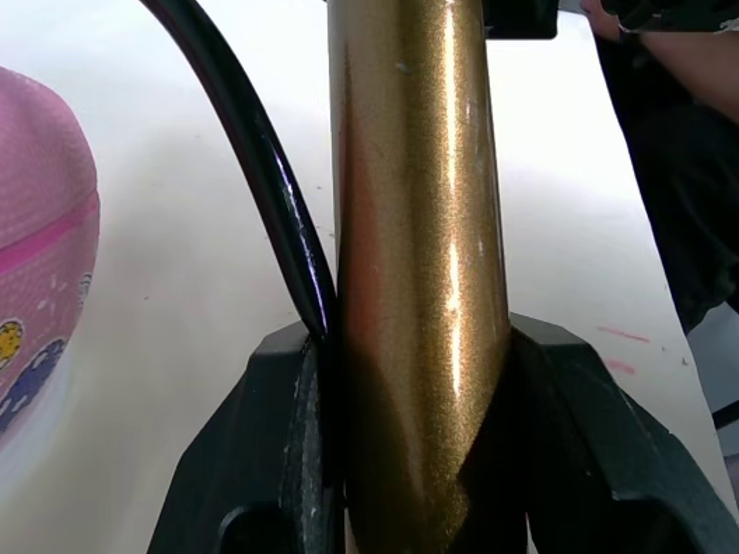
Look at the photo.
How far back from the lens is point (484,176) (millimeters)? No need to be exact. Leave out the unit.

86

Out of point (477,272) and point (7,420), which is closer in?

point (477,272)

Depth check: which is nearer the camera, point (38,297) or point (605,203)?

point (38,297)

What's the z-distance of point (487,128) from the camera (millimeters)? No need to be exact. Leave out the unit.

90

Please tell me the depth of point (452,148) as seen from the camera. I need it in millimeters. No need to be exact. Leave out the unit.

84

Not the pixel distance, the real one: how far is point (487,128) from point (38,297) (millimeters)? No need to be exact. Leave out the unit.

91

